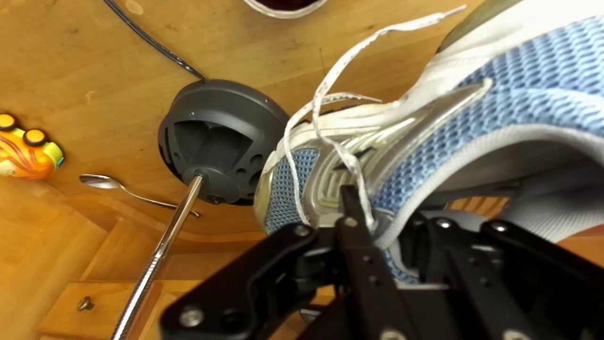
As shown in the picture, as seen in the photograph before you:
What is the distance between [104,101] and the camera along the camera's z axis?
0.459m

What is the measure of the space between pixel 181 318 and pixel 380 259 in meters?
0.054

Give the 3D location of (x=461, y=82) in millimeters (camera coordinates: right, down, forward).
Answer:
(67, -38, 148)

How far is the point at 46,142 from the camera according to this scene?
546mm

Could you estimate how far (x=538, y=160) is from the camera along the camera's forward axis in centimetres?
16.2

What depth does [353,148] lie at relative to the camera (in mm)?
176

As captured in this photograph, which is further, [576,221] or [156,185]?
[156,185]

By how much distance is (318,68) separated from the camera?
35.1 centimetres

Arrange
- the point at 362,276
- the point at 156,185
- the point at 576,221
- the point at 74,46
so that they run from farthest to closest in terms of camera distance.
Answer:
the point at 156,185
the point at 74,46
the point at 576,221
the point at 362,276

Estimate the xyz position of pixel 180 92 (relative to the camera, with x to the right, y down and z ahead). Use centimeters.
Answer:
(-14.5, -9.3, 40.6)

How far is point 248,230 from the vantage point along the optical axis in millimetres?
651

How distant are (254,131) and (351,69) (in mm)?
117

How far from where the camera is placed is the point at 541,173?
0.169m

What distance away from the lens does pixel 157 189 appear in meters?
0.599

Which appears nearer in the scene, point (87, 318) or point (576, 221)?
point (576, 221)

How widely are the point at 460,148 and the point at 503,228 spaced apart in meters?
0.033

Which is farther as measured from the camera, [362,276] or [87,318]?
[87,318]

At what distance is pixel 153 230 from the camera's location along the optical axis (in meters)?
0.702

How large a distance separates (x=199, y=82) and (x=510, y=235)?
356mm

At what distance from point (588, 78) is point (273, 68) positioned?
288 millimetres

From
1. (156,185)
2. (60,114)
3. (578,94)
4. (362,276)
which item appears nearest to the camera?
(362,276)

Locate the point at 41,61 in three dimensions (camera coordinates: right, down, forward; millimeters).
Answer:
(-323, -136, 426)

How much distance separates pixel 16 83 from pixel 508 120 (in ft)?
1.918
